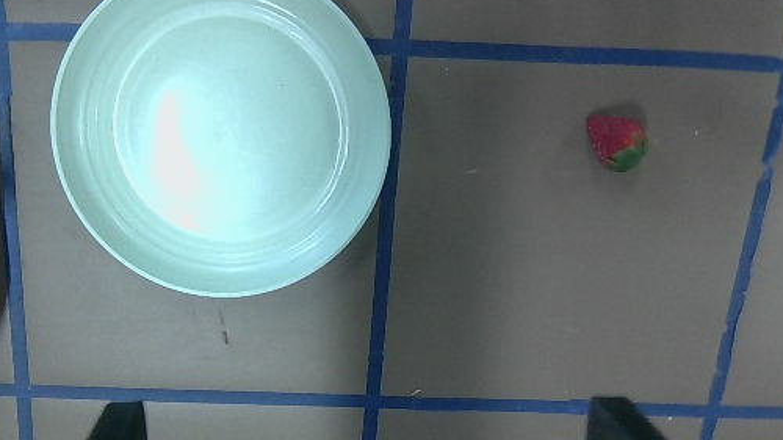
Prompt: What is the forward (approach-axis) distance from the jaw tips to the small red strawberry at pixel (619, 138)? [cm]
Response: 28.6 centimetres.

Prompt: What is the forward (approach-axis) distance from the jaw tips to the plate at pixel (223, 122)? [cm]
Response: 29.8 centimetres.

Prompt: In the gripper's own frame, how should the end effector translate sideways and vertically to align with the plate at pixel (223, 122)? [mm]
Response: 73 millimetres to the left, 48 millimetres up.

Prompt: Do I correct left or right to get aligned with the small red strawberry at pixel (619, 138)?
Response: Right.

